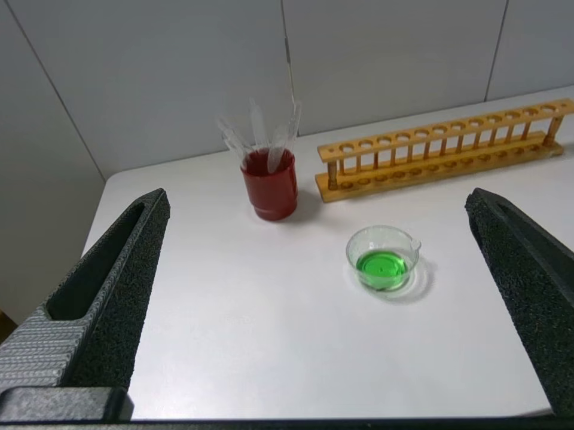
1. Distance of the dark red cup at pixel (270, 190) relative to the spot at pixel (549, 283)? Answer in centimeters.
50.0 centimeters
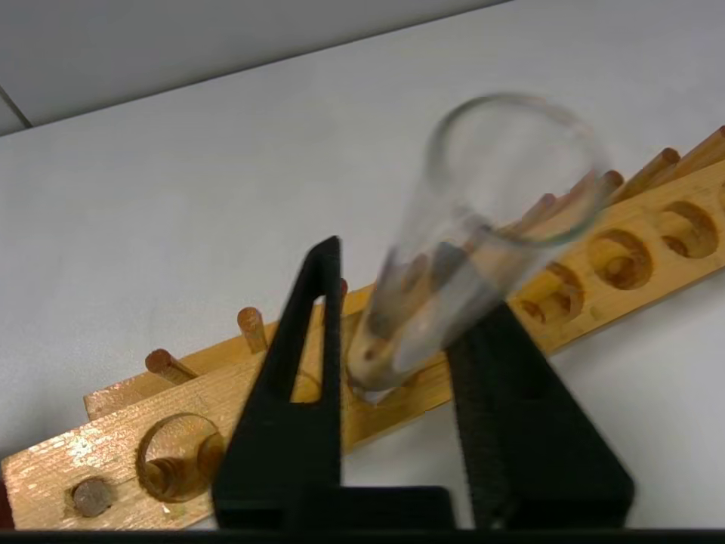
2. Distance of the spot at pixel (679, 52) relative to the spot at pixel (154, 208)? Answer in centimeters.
34.9 centimeters
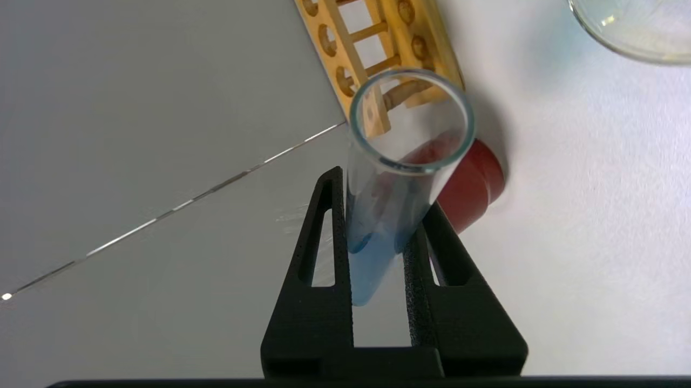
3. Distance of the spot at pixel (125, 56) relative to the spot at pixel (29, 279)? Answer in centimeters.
24.9 centimeters
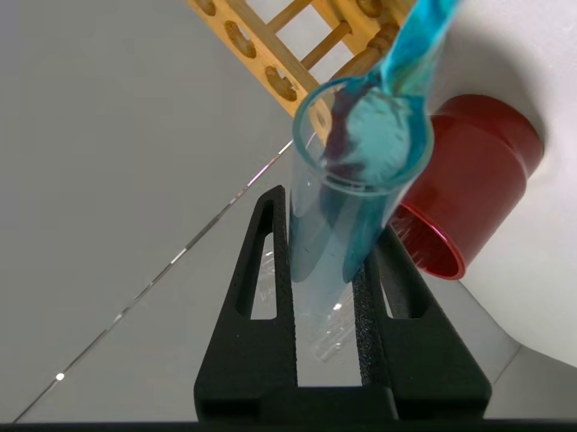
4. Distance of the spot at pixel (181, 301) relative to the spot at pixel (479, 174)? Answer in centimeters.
30.4 centimeters
